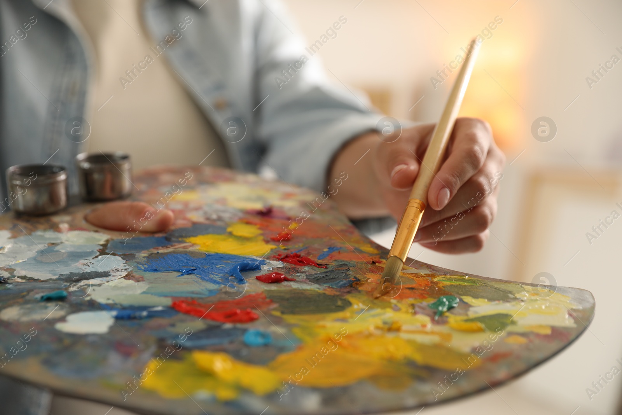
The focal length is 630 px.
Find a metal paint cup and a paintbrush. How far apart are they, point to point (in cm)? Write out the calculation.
Metal paint cup: at (37, 188), depth ~ 43.3 cm
Paintbrush: at (426, 177), depth ~ 40.2 cm
Gap across the image ~ 26.1 cm
Depth gap = 43.3 - 40.2 = 3.1 cm
Total distance = sqrt(gap across the image**2 + depth gap**2) = sqrt(26.1**2 + 3.1**2) = 26.3 cm
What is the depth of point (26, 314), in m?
0.320
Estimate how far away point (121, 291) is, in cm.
34.1
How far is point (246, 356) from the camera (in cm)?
29.0
